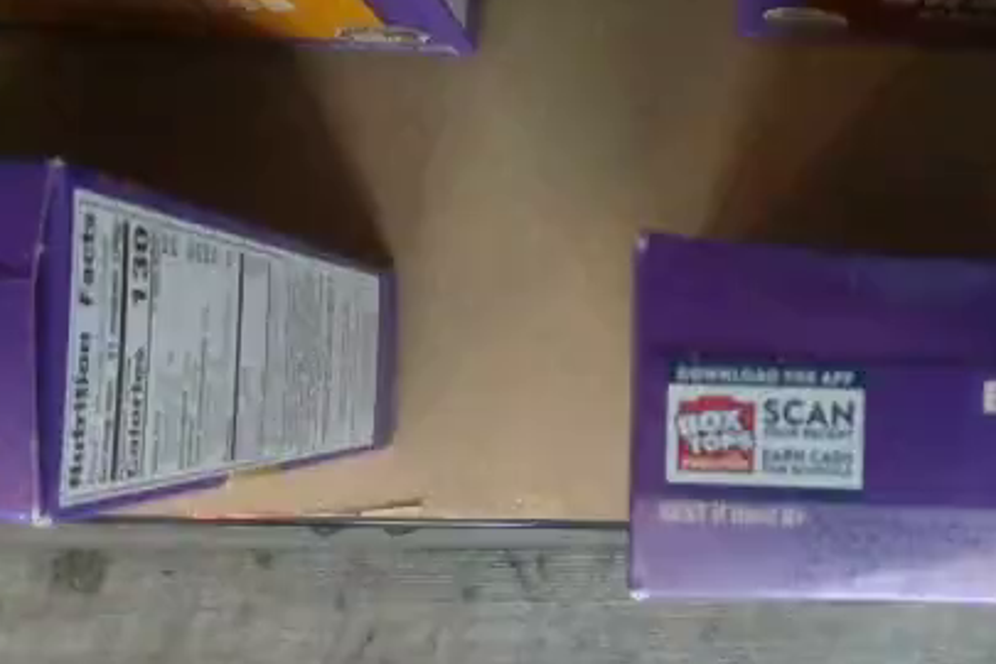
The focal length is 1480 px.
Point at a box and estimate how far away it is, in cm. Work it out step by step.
Location: (111, 345)
Endpoints: (148, 195), (148, 495)
Span in pixels = 495 - 195 = 300 px
Physical span ≈ 4.4 cm
Depth = focal length · physical span / span in pixels = 1480 · 4.4 / 300 = 21.7 cm
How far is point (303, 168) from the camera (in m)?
0.387
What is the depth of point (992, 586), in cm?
18.6
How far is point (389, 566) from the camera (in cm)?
45.6
